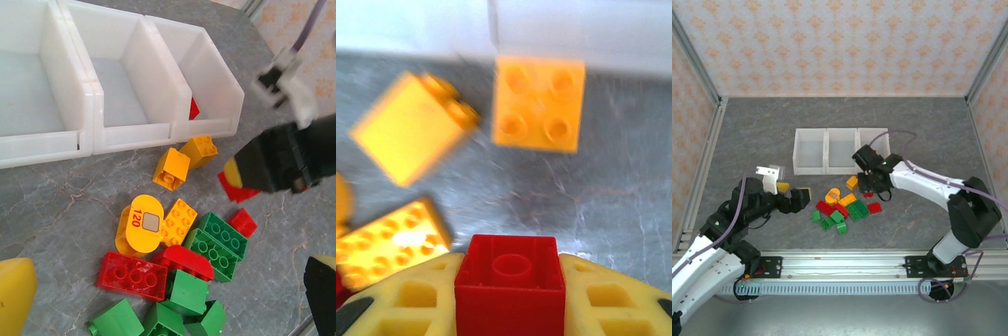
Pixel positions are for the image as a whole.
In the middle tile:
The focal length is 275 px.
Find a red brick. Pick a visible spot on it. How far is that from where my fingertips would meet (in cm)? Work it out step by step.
Where the fingertips would meet: pixel (515, 268), depth ≈ 9.3 cm
Red brick: pixel (510, 280), depth ≈ 7.0 cm
Forward = object depth - fingertip depth = 7.0 - 9.3 = -2.3 cm
Right of the fingertips ≈ -0.1 cm
Down from the fingertips ≈ -0.6 cm
Distance = √(forward² + right² + down²) = √((-2.3)² + (-0.1)² + (-0.6)²) = 2.4 cm
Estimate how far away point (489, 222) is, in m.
0.15
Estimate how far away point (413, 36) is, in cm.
13.8
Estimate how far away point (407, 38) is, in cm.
13.9
